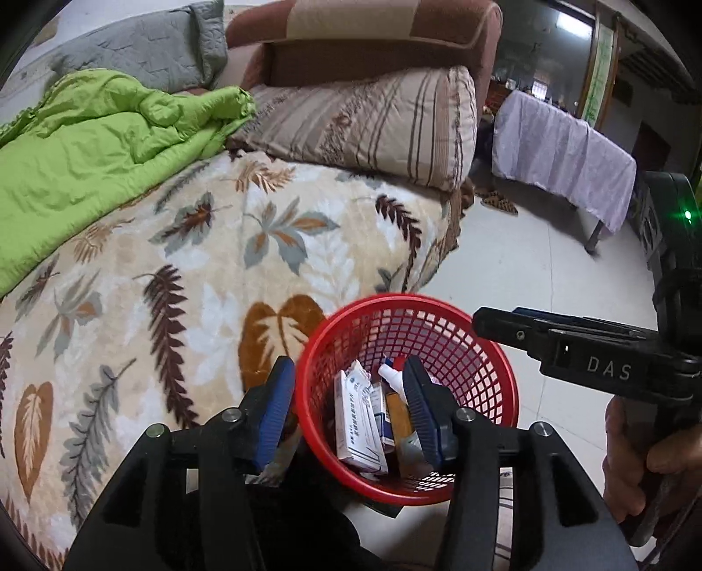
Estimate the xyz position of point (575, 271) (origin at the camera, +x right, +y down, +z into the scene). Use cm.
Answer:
(127.4, -12.0, 112.6)

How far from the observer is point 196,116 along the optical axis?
480 mm

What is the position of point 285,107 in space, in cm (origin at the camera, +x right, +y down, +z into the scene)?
(-17.2, -49.5, 58.4)

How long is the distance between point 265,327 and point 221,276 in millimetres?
91

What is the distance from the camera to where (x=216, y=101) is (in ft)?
1.581

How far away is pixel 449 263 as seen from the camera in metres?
1.027

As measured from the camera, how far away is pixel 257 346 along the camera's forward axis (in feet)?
0.795

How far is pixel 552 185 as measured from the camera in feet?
4.223

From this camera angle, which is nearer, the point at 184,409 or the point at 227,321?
the point at 184,409

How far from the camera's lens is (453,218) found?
56.9 cm

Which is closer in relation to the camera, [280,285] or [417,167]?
[280,285]

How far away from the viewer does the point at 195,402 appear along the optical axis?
0.195m

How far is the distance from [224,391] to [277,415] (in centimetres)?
15.4

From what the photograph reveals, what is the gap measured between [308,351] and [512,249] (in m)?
1.297

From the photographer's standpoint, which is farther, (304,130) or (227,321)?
(304,130)

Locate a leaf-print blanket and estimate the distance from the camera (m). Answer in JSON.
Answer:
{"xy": [210, 245], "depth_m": 0.330}

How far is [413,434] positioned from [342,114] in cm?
62.1

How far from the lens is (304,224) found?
1.229ft

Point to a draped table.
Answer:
[561,145]
